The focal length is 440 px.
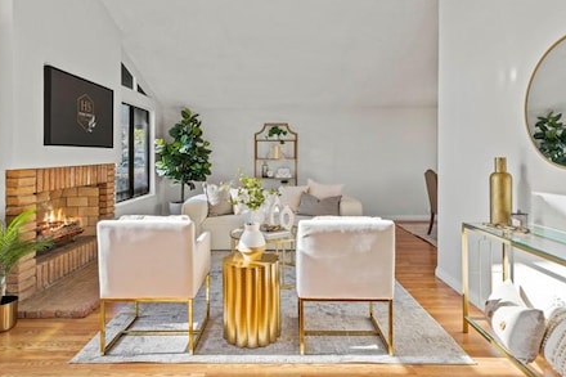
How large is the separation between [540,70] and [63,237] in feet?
14.4

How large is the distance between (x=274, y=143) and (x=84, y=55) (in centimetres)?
422

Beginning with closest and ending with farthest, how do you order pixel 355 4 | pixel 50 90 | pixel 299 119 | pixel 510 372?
pixel 510 372 < pixel 50 90 < pixel 355 4 < pixel 299 119

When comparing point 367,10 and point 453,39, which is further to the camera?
point 367,10

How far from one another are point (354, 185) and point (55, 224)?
5.34 metres

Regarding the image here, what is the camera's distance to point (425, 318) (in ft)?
11.2

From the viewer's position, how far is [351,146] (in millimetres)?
8273

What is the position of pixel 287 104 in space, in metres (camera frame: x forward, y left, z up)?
(7.93, -0.08, 1.52)

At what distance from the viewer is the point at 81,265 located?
4.60m

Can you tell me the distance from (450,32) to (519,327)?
279cm

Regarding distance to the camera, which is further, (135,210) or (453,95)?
(135,210)

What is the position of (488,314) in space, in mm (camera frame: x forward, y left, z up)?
(2885, -1302, -794)

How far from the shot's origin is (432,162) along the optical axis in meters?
8.37

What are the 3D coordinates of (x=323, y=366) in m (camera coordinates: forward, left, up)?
(2.68, -0.24, -1.04)

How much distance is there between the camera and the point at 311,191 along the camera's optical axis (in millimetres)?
6591

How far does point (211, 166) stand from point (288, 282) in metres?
4.26

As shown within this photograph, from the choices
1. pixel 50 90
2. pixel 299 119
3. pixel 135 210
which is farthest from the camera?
pixel 299 119

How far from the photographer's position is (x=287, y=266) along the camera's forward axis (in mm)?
4927

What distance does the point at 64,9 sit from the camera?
13.4ft

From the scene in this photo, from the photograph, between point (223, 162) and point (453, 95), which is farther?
point (223, 162)

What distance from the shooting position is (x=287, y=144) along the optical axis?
8.23 metres

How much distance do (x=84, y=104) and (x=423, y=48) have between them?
13.9 ft

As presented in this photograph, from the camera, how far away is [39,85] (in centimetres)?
367
